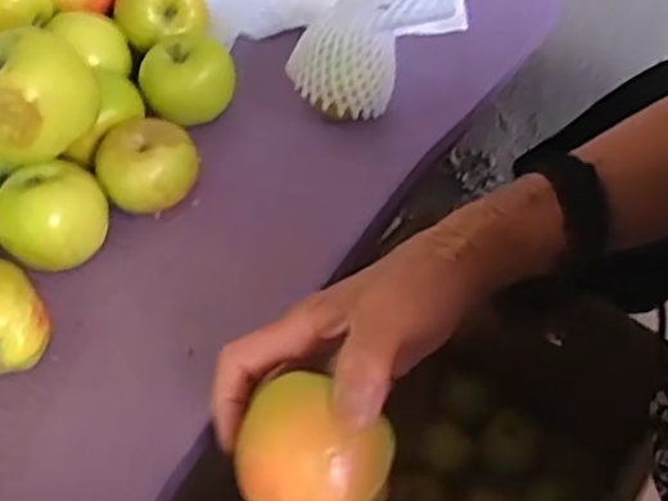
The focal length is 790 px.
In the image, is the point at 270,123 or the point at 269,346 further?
the point at 270,123

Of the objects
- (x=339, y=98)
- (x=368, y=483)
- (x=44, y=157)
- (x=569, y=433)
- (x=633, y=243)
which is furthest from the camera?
(x=569, y=433)

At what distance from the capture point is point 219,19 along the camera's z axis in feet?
1.96

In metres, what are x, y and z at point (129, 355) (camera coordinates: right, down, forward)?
(-0.117, 0.060, 0.458)

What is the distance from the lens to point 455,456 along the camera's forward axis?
2.590 feet

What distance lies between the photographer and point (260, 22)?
61.3 centimetres

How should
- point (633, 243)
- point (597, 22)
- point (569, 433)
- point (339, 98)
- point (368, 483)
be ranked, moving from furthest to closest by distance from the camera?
point (569, 433), point (597, 22), point (339, 98), point (633, 243), point (368, 483)

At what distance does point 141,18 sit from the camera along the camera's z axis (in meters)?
0.56

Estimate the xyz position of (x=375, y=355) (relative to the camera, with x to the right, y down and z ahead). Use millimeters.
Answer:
(17, 44, 330)

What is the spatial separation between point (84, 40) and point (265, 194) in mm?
173

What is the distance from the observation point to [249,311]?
464mm

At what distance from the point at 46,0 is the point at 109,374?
0.26 m

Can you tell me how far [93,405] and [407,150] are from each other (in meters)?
0.25

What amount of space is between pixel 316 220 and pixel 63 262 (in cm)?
15.3

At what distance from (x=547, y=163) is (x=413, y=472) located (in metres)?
0.47

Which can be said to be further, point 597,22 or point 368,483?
point 597,22

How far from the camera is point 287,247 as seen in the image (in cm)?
48.1

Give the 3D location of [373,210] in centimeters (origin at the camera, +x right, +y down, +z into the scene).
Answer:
(2.4, -2.5, 49.0)

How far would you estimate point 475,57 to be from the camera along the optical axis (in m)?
0.60

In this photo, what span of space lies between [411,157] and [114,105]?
7.65 inches

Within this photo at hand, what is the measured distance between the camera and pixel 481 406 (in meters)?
0.79

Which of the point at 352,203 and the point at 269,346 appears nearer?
the point at 269,346

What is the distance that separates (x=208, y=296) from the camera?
47.1 centimetres
